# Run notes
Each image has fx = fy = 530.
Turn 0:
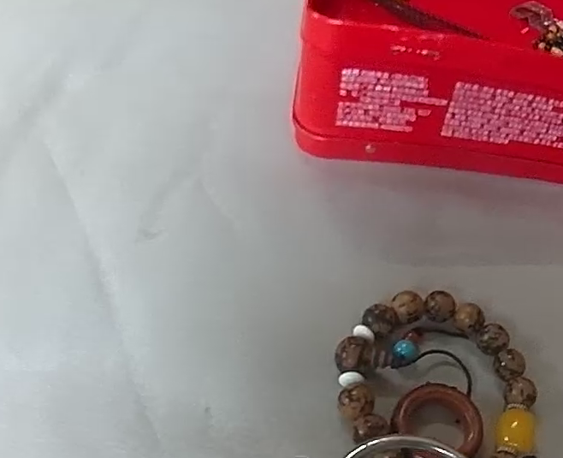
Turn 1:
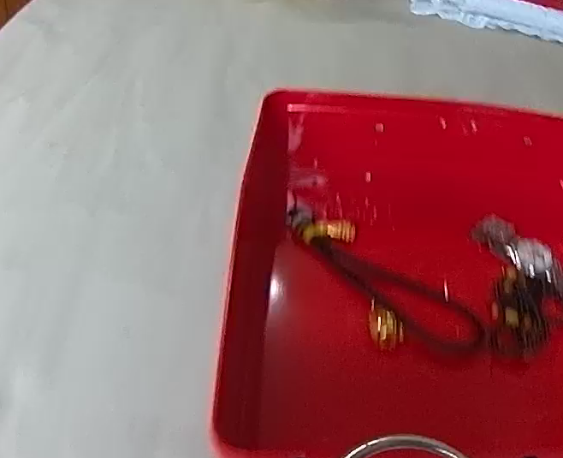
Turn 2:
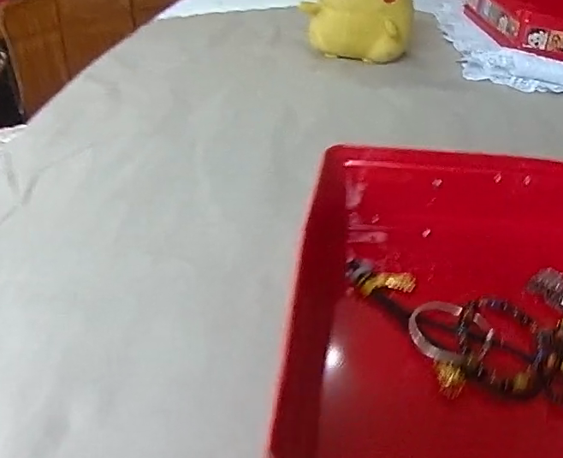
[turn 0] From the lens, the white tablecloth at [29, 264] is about 195mm away.
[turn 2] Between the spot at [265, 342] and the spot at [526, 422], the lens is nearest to the spot at [526, 422].
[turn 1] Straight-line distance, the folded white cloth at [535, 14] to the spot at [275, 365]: 542mm.
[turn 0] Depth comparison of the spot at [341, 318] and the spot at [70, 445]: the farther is the spot at [341, 318].
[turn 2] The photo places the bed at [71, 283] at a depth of 353mm.
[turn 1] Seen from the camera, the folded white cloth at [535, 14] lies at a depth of 555mm.
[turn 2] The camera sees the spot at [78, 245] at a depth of 387mm.
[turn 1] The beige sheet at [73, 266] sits 311mm from the camera.
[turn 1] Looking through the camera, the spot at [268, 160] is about 305mm away.
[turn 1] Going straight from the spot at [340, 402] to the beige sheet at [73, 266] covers 185mm.
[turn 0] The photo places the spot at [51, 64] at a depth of 283mm.
